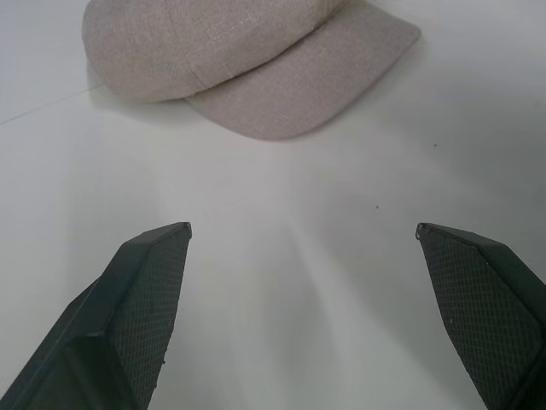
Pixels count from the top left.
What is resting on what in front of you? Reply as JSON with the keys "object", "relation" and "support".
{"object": "cap", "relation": "on", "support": "white surface"}
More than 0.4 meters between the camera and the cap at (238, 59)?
No
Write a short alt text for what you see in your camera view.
A greyish-beige cap with a brim lies on a white surface beyond the two dark gripper fingers.
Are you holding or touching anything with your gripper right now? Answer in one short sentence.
No, the gripper is open and there is nothing between its fingers.
